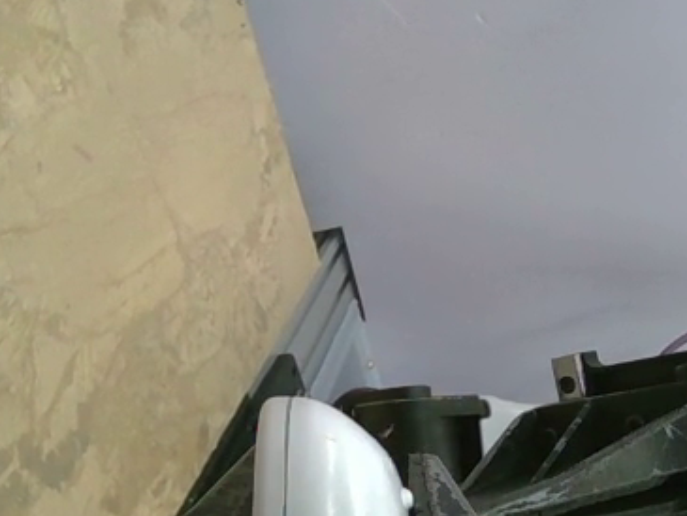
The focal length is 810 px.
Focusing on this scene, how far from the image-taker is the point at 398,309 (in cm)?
79.9

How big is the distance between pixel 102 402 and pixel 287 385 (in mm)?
218

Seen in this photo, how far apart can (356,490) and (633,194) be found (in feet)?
2.190

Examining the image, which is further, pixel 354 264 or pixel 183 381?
pixel 354 264

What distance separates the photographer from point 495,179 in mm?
725

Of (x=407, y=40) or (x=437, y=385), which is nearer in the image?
(x=407, y=40)

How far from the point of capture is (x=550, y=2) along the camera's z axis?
25.98 inches

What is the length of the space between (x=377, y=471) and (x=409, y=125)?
2.105ft

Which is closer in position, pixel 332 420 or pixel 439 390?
pixel 332 420

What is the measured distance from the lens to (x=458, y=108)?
708mm

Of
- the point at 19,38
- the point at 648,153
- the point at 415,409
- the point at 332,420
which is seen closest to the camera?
the point at 332,420

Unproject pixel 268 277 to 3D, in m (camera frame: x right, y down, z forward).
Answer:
(-0.055, 0.016, 0.608)

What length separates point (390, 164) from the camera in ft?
2.423

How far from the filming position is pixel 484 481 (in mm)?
233

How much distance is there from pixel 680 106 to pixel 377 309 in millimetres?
332

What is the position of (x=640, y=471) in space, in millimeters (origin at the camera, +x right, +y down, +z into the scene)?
(80, 57, 207)

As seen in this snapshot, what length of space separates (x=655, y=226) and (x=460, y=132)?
19.5cm

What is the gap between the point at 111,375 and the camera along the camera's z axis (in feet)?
1.314

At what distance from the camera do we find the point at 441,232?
756 mm

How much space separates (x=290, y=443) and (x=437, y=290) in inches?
27.22

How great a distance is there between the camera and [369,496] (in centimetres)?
9.5

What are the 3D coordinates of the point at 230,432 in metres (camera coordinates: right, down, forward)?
(-0.070, 0.110, 0.505)

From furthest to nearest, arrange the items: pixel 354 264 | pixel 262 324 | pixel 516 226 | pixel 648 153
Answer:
pixel 354 264, pixel 516 226, pixel 648 153, pixel 262 324
